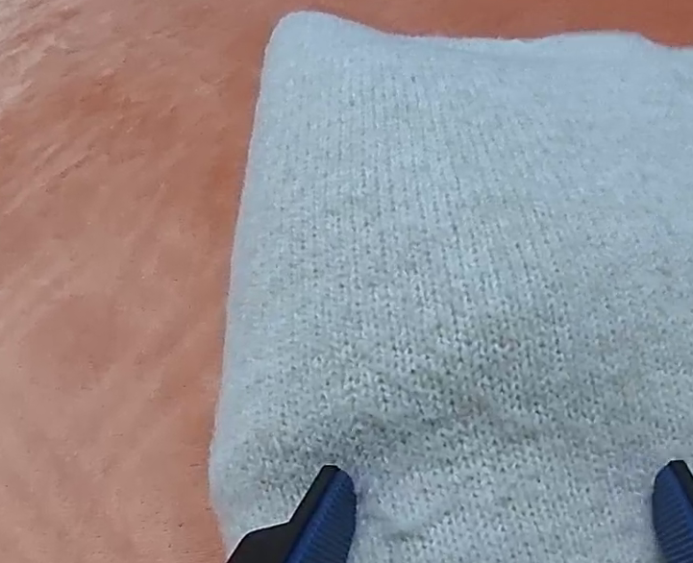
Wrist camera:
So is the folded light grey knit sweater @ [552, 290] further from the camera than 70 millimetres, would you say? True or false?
true
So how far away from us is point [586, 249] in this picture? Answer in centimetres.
13.8 centimetres
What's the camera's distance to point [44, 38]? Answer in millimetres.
423 millimetres
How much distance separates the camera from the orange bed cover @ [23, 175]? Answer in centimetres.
30.9 centimetres
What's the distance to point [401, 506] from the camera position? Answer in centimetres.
11.9 centimetres
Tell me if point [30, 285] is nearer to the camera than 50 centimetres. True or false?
true
